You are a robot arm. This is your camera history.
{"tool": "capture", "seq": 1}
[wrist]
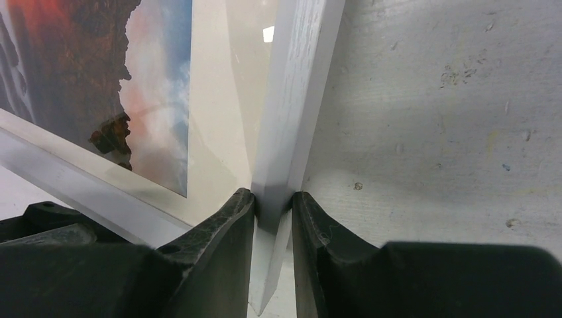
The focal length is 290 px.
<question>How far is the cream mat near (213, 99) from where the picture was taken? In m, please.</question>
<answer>By my estimate, the cream mat near (213, 99) is 0.179 m from the camera.</answer>
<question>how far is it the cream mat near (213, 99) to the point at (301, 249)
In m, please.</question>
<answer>The distance separating the cream mat near (213, 99) and the point at (301, 249) is roughly 0.114 m.</answer>
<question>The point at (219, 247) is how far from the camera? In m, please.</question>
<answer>From the lens, the point at (219, 247) is about 0.072 m away.</answer>
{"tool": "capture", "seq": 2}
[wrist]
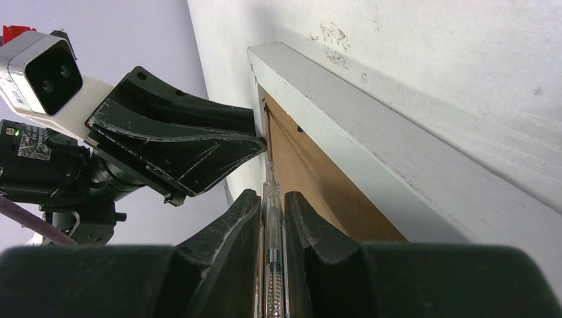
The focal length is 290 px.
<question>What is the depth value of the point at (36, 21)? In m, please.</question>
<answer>The point at (36, 21) sits 0.566 m from the camera.</answer>
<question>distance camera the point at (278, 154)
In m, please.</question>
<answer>The camera is separated from the point at (278, 154) by 0.210 m.</answer>
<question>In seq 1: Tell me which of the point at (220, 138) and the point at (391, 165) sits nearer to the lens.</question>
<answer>In the depth comparison of the point at (220, 138) and the point at (391, 165), the closer one is the point at (391, 165).</answer>
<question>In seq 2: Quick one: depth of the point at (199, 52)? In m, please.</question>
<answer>Seen from the camera, the point at (199, 52) lies at a depth of 0.650 m.</answer>
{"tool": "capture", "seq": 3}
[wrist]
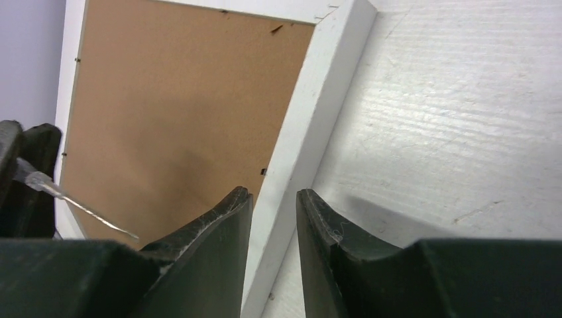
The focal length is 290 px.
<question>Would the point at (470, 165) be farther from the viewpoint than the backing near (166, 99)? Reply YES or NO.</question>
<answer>NO</answer>
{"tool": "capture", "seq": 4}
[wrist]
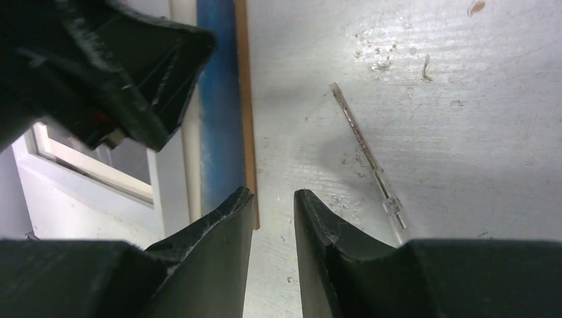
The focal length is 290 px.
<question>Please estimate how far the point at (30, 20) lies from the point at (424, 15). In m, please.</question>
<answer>The segment joining the point at (30, 20) and the point at (424, 15) has a length of 0.156 m.</answer>
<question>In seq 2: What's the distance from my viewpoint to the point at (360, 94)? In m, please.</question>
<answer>The distance between the lens and the point at (360, 94) is 0.126 m.</answer>
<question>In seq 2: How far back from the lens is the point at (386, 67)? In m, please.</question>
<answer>The depth of the point at (386, 67) is 0.110 m.</answer>
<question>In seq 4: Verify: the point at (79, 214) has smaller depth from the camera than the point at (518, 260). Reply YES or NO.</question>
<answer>NO</answer>
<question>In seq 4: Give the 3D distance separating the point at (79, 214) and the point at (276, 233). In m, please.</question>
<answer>The distance from the point at (79, 214) to the point at (276, 233) is 0.385 m.</answer>
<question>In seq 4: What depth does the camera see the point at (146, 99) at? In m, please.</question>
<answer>The point at (146, 99) sits 0.142 m from the camera.</answer>
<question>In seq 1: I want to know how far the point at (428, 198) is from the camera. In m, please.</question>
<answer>The camera is separated from the point at (428, 198) by 0.155 m.</answer>
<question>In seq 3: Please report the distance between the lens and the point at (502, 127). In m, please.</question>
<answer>The camera's distance to the point at (502, 127) comes out to 0.121 m.</answer>
